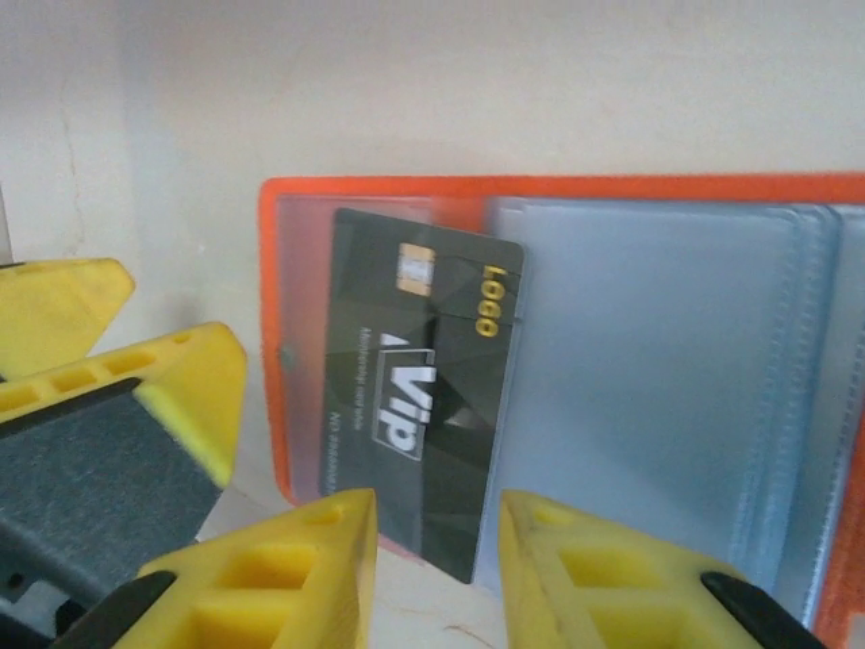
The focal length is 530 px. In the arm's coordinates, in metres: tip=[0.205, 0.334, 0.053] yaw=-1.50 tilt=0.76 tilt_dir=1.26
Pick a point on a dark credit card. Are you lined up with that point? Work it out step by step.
Dark credit card: at (422, 321)
Spot straight below the gripper: (547, 446)
Gap right in the image ≈ -0.035 m
Gap up in the image ≈ 0.025 m
Image right, in the arm's axes = (cos(yaw), sin(yaw)) = (cos(-1.50), sin(-1.50)) = (0.071, -0.997)
Image up, in the arm's axes = (-sin(yaw), cos(yaw)) = (0.997, 0.071)
Move = gap right * image right + gap up * image up = -0.035 * (0.071, -0.997) + 0.025 * (0.997, 0.071) = (0.022, 0.037) m
New position = tip + move = (0.205, 0.334) + (0.022, 0.037) = (0.227, 0.371) m
Distance to move = sqrt(0.022^2 + 0.037^2) = 0.043 m
Lined up (within 0.02 m)? 0.043 >= 0.02, so no
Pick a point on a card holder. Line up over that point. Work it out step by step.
Card holder: at (683, 371)
Spot straight below the gripper: (547, 446)
Gap right in the image ≈ 0.028 m
Gap up in the image ≈ 0.023 m
Image right, in the arm's axes = (cos(yaw), sin(yaw)) = (cos(-1.50), sin(-1.50)) = (0.071, -0.997)
Image up, in the arm's axes = (-sin(yaw), cos(yaw)) = (0.997, 0.071)
Move = gap right * image right + gap up * image up = 0.028 * (0.071, -0.997) + 0.023 * (0.997, 0.071) = (0.025, -0.026) m
New position = tip + move = (0.205, 0.334) + (0.025, -0.026) = (0.230, 0.308) m
Distance to move = sqrt(0.025^2 + (-0.026)^2) = 0.036 m
Lined up to begin with (within 0.02 m)? 0.036 >= 0.02, so no
